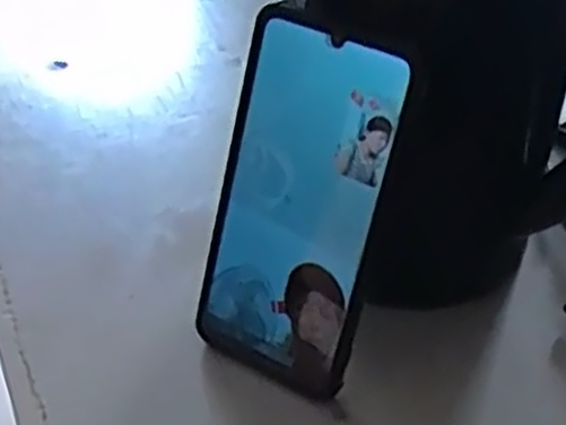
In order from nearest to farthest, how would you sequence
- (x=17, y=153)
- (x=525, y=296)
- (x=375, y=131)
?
(x=375, y=131) → (x=525, y=296) → (x=17, y=153)

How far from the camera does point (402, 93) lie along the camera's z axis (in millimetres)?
340

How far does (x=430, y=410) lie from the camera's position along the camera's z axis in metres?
0.402

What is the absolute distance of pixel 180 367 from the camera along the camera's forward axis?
0.415 metres

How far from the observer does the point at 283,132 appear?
1.218 ft

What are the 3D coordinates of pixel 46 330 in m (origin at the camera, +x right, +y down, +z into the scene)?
(-0.120, 0.060, 0.439)

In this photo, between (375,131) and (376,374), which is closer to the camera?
(375,131)

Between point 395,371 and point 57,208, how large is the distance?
226 mm

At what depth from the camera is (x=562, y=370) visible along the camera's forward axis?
16.61 inches

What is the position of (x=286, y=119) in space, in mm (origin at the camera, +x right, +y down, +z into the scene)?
(1, -40, 368)

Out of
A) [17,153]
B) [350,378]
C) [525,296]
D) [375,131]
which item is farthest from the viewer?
[17,153]

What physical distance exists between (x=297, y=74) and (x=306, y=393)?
5.82 inches

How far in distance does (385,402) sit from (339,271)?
2.86 inches

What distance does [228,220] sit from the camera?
15.66 inches

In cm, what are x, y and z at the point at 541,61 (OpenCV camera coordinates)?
(11.0, -6.4, 36.2)

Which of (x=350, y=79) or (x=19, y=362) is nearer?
(x=350, y=79)

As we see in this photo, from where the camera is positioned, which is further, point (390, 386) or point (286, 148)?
point (390, 386)

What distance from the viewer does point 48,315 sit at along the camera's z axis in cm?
44.8

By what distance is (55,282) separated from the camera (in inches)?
18.52

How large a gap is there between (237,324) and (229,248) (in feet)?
0.128

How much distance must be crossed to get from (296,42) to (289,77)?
0.052 feet

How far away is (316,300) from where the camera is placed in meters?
0.390
